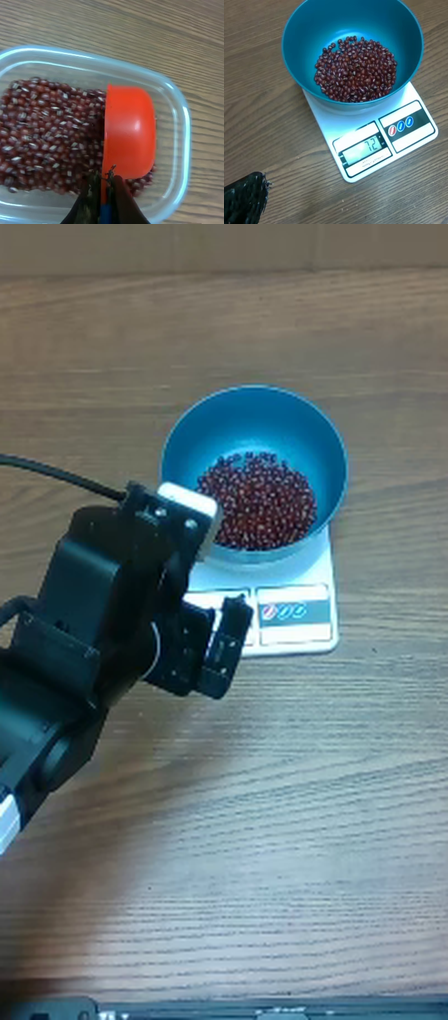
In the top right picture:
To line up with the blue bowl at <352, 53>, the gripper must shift left.
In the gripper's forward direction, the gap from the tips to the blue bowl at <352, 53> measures 23.5 centimeters.
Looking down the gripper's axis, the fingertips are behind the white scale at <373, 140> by 16.8 centimeters.
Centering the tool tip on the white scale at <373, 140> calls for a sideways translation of 1.2 centimeters right.
